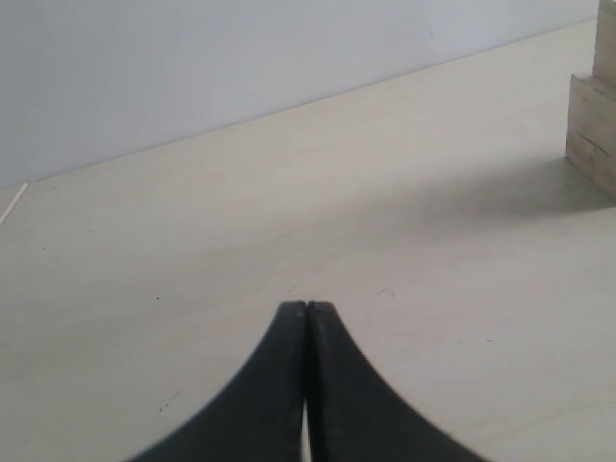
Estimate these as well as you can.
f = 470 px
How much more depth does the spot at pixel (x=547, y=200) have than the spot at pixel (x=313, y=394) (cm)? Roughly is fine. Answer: 29
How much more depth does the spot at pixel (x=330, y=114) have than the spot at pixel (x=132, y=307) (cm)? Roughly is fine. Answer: 21
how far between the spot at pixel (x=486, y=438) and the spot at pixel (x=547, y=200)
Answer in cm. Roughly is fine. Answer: 21
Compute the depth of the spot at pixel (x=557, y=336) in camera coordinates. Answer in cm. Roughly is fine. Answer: 29
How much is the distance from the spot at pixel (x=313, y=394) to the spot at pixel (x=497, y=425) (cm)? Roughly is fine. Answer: 21
